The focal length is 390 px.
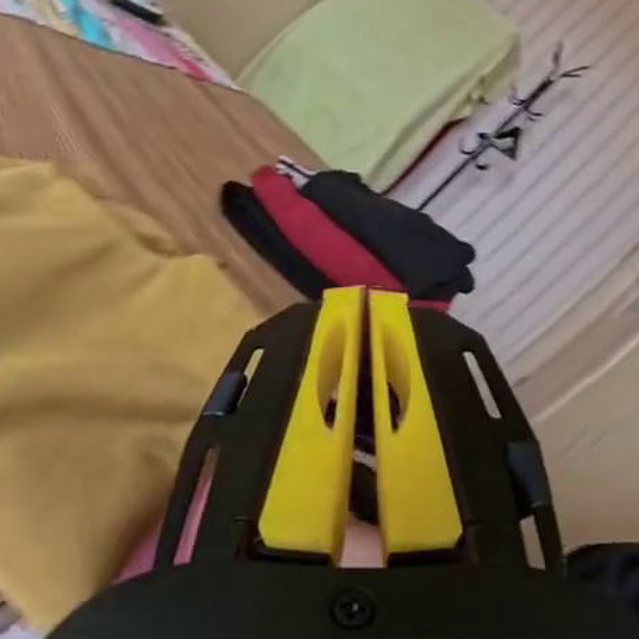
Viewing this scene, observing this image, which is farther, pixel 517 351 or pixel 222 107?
pixel 517 351

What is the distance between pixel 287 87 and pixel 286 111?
15.6cm

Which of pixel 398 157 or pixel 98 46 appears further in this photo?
pixel 398 157

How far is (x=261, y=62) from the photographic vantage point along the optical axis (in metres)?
2.167

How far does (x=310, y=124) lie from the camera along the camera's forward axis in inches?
84.66

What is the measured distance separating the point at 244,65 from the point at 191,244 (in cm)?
222.1

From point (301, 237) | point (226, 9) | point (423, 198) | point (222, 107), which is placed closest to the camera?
point (301, 237)

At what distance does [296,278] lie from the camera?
0.627m

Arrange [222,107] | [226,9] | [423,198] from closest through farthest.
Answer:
[222,107] < [226,9] < [423,198]

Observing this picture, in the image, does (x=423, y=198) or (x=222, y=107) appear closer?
(x=222, y=107)

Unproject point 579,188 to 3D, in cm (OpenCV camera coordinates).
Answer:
(160.2, -81.3, 203.1)

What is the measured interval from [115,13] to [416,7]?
170.6 cm

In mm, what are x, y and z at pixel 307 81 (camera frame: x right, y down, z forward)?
(-103, -1406, 2110)

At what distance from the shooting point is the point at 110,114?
1.916ft

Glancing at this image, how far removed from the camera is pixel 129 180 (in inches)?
20.06

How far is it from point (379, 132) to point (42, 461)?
7.255ft

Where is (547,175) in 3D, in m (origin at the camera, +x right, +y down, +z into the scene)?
(1.399, -0.891, 2.087)

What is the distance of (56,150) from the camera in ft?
1.418

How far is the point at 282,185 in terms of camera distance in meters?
0.665

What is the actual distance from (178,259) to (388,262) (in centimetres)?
32.8

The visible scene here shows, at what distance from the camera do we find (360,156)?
6.893 feet

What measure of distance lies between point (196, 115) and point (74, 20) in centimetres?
49.3

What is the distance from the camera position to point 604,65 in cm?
175.2
